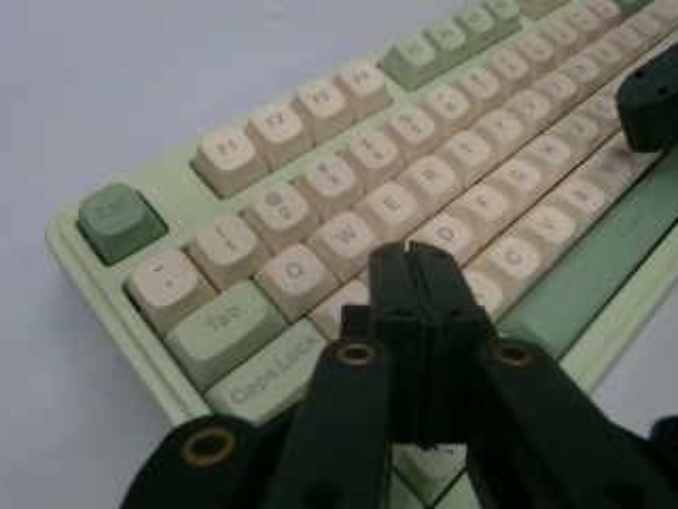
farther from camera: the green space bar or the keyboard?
keyboard

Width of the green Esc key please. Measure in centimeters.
1.8

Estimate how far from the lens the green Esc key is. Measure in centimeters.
12.6

